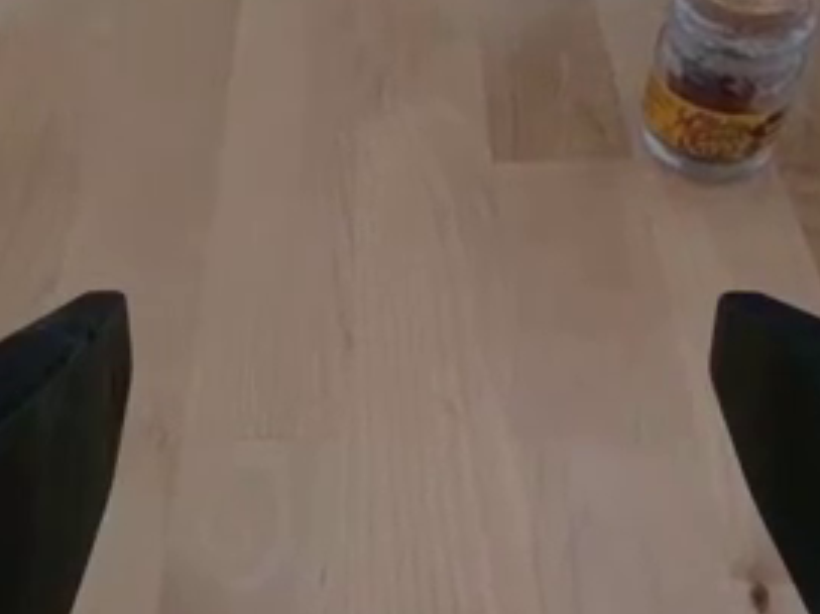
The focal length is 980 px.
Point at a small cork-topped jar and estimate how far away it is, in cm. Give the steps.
Pixel: (724, 83)
Endpoints: (657, 44), (795, 90)
Span in the image = √((795 - 657)² + (90 - 44)²) = 145 px
Real span ≈ 3.8 cm
Depth = focal length · real span / span in the image = 980 · 3.8 / 145 = 25.7 cm
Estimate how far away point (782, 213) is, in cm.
27.8
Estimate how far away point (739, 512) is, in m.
0.220
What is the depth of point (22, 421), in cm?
8.0
